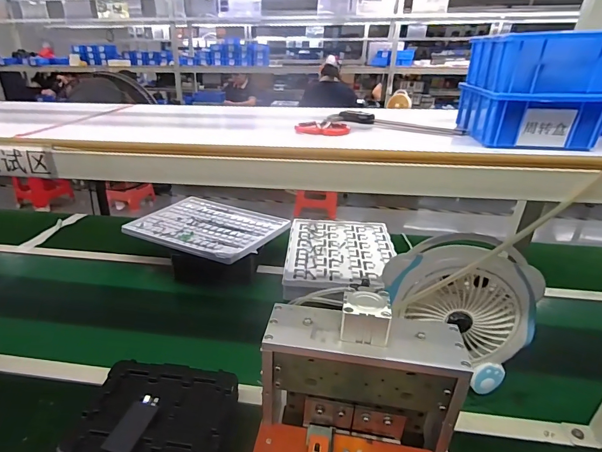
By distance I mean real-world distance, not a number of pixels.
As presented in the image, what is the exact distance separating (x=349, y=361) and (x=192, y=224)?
80.2cm

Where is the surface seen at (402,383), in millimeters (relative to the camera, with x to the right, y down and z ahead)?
(114, 180, 425)

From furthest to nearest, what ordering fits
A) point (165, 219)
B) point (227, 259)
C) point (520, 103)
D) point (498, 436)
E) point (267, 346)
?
point (165, 219)
point (227, 259)
point (498, 436)
point (520, 103)
point (267, 346)

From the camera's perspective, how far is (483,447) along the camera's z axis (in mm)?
582

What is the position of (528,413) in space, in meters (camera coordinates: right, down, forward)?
(0.387, 0.324, 0.657)

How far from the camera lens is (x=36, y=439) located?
21.00 inches

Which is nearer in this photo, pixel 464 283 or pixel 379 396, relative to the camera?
pixel 379 396

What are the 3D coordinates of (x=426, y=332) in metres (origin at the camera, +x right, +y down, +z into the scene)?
(0.146, 0.128, 0.449)

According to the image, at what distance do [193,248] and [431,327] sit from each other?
673 millimetres

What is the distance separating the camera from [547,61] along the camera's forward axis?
1.516 ft

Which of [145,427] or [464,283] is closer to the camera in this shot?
[145,427]

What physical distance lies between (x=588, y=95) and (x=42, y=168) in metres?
0.708

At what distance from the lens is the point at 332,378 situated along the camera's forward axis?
1.420 feet

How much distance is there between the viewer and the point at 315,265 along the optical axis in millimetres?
958

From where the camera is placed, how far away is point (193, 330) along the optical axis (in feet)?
3.319

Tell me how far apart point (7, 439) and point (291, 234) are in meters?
0.787

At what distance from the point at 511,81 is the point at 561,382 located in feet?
1.950

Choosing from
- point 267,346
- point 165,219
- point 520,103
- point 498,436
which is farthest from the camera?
point 165,219

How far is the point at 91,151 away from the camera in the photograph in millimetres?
538

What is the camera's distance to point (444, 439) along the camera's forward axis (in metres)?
0.439

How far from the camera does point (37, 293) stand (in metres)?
0.954

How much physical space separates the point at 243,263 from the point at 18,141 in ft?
1.993

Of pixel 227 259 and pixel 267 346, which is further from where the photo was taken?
pixel 227 259
